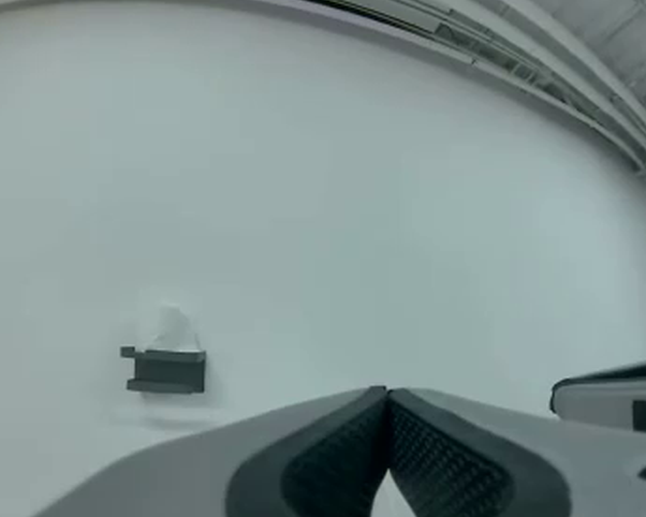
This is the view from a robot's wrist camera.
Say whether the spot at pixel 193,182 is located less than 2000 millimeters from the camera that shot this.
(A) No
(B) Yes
(B) Yes
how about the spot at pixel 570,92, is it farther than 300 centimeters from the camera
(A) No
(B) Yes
(A) No
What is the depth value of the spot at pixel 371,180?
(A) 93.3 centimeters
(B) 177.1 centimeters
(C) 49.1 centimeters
(A) 93.3 centimeters
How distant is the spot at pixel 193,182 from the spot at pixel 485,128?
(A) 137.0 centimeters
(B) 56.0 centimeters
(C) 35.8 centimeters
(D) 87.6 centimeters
(A) 137.0 centimeters
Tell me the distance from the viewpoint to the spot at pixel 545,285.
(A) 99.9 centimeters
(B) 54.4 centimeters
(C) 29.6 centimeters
(A) 99.9 centimeters
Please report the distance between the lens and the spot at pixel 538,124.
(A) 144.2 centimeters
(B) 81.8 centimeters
(A) 144.2 centimeters
